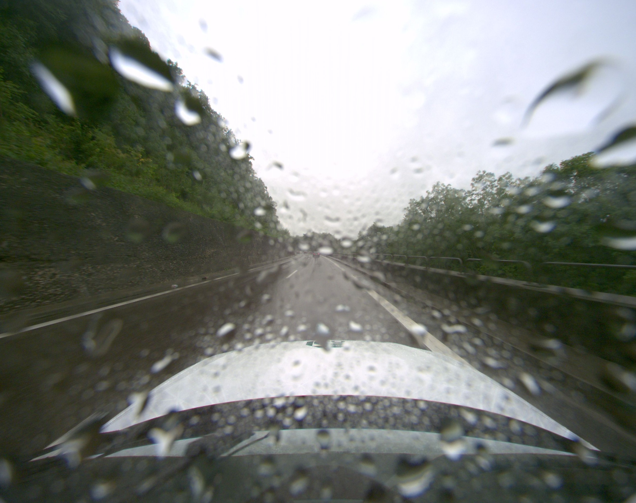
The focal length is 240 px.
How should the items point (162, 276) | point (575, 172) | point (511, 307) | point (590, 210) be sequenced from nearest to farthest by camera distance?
point (511, 307), point (162, 276), point (590, 210), point (575, 172)

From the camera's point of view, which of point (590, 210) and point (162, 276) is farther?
point (590, 210)

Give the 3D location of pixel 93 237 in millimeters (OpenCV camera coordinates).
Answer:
(-8141, -435, 8458)

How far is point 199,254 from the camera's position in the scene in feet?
50.6

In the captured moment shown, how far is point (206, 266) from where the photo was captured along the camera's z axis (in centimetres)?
1569

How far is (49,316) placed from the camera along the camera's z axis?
5941 mm

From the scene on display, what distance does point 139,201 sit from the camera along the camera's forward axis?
1131 centimetres

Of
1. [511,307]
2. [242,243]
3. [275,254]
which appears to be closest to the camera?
[511,307]

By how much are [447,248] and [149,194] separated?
3346 cm

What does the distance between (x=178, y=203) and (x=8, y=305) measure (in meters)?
11.1

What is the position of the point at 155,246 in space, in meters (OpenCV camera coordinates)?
(-8.10, -0.15, 11.58)

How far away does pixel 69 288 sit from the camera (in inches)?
282

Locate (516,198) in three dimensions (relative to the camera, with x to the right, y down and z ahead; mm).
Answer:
(14411, -3810, 17688)

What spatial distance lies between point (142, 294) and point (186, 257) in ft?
16.8

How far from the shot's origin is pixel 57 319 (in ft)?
18.2

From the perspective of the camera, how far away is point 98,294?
7968 mm

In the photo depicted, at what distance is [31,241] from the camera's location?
6571 millimetres

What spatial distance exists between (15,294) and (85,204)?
3.82 m

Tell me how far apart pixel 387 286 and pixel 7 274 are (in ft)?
36.3

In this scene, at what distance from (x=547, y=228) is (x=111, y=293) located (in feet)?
67.4

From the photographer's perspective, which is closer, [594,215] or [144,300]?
[144,300]

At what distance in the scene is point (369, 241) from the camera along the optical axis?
6153 centimetres

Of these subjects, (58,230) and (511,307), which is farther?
(58,230)
